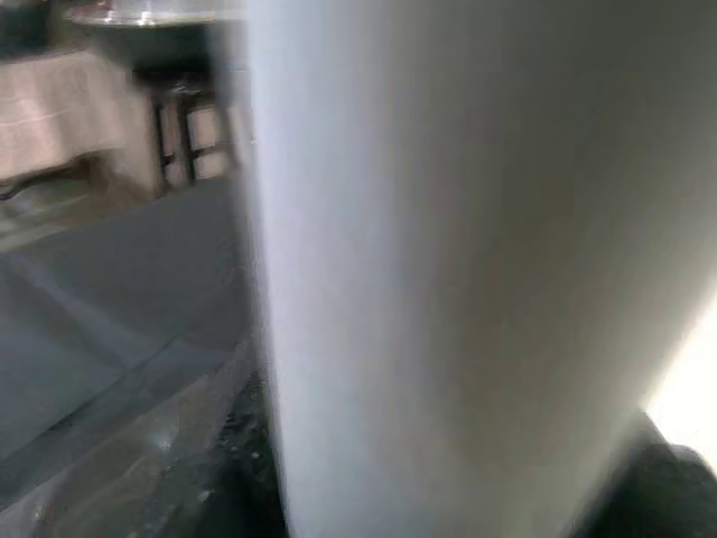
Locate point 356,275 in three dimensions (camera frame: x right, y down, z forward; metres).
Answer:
(0.000, 0.001, 0.048)

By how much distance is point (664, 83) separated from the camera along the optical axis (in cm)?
3.7

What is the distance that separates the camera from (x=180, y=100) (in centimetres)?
88.5

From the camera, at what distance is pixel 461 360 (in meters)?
0.05

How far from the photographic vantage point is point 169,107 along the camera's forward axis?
892 mm

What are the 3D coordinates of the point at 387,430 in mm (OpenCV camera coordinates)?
(4, 21, 57)

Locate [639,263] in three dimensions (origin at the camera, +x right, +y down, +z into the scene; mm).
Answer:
(29, 0, 46)

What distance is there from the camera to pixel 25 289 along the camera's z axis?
24.8 cm

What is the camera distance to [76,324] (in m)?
0.23

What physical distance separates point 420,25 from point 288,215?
22mm

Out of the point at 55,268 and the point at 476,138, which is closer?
the point at 476,138

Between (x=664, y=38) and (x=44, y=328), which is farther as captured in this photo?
(x=44, y=328)

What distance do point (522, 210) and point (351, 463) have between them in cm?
4.0

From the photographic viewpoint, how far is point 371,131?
0.135 ft

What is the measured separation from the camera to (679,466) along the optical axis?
0.205 feet

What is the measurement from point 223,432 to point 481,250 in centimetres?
4.4

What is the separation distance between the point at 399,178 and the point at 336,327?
0.02 m

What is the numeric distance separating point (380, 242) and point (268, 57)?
20 mm

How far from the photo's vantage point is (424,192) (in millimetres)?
43

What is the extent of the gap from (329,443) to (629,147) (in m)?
0.05

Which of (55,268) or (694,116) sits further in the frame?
(55,268)
